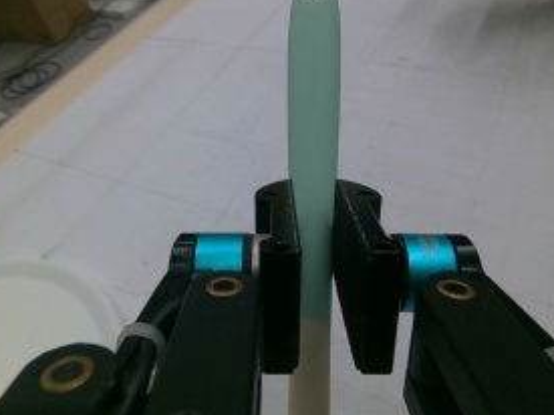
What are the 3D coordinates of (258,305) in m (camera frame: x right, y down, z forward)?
(-0.003, 0.015, 0.067)

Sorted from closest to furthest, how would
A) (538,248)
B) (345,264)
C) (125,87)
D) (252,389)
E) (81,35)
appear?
(252,389), (345,264), (538,248), (125,87), (81,35)

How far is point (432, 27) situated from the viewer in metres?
0.42

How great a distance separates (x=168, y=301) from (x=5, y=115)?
5.973ft

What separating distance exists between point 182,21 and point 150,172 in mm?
264

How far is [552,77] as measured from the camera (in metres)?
0.35

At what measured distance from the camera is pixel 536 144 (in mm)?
303

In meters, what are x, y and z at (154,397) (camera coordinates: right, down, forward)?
(-0.014, 0.021, 0.049)

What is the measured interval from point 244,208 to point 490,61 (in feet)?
0.82

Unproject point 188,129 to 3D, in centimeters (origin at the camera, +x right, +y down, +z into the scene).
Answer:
(-7.7, -6.7, 37.6)

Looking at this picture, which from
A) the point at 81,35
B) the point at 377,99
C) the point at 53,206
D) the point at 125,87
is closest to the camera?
the point at 53,206

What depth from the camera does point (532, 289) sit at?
0.23 metres

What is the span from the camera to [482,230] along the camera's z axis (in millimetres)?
264

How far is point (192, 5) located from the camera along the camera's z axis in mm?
550

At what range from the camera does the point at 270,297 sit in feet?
0.25

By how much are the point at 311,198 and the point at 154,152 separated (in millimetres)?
290

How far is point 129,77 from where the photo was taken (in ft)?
1.48

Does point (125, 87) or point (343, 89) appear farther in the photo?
point (125, 87)

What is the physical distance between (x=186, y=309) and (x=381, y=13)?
46.7 centimetres

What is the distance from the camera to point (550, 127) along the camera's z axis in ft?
1.02

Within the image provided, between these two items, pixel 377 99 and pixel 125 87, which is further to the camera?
pixel 125 87

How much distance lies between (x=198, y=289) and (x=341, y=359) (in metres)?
0.18

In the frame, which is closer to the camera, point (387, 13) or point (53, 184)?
point (53, 184)
